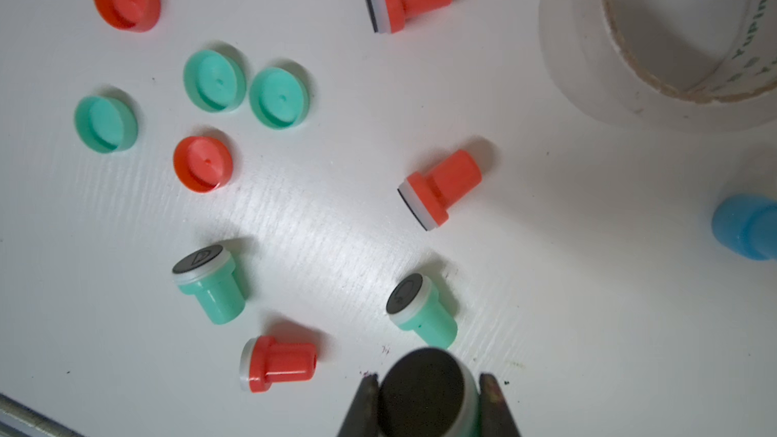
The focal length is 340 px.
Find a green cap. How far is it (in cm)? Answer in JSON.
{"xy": [104, 116], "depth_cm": 17.3}
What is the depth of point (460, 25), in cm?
15.5
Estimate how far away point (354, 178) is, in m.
0.173
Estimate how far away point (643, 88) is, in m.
0.113
